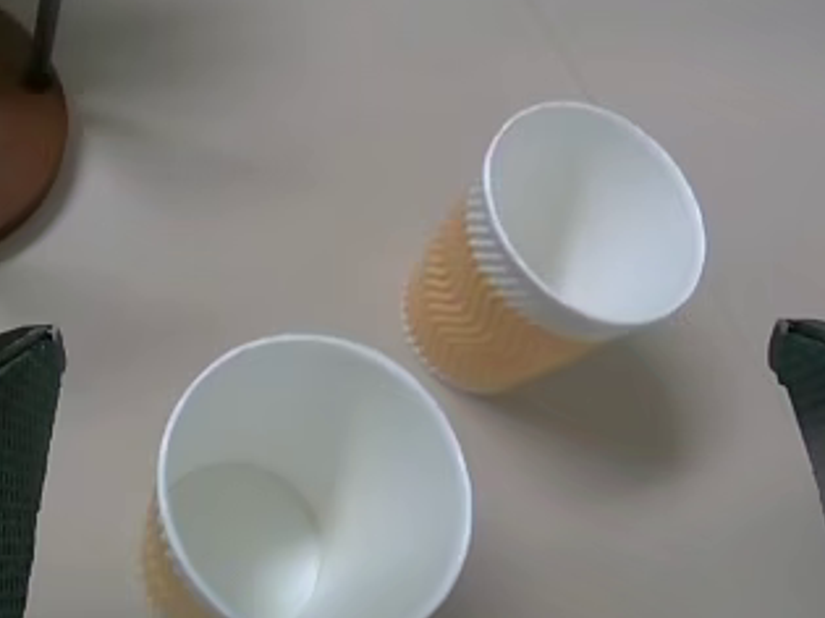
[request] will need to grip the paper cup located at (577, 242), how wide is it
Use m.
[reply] Around 0.069 m.
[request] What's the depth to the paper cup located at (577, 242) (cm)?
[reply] Around 35.4 cm.
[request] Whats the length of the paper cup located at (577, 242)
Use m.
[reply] Around 0.102 m.
